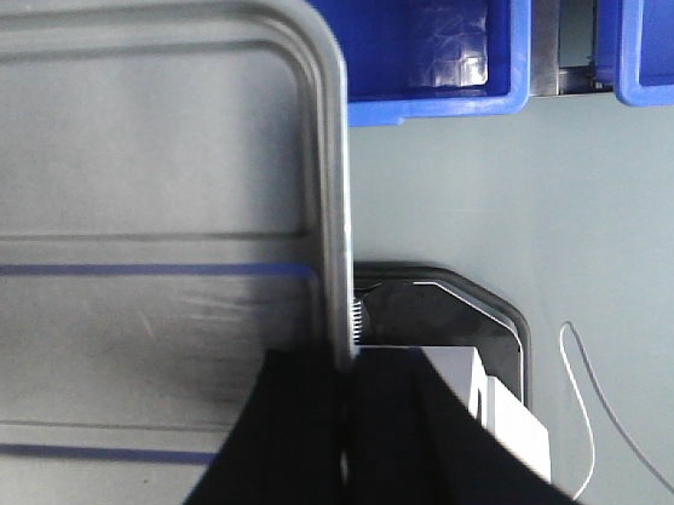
Operator: I want the one farther from the camera, the spot at (443, 373) or the spot at (194, 480). Answer in a sentence.
Robot: Of the spot at (443, 373) and the spot at (194, 480), the more remote from the camera is the spot at (443, 373).
Operator: Determine whether the spot at (121, 176) is located at a distance greater than 5 cm from the camera.
Robot: Yes
Operator: the spot at (530, 229) further than 200 cm from cam
Robot: No
Operator: Tell me the depth offset from the spot at (275, 343) to the spot at (420, 9). Report lengths in centimetres. No need to be exact. Answer in a sentence.
Robot: Subtracting the depth of the spot at (275, 343) from that of the spot at (420, 9) gives 61 cm.
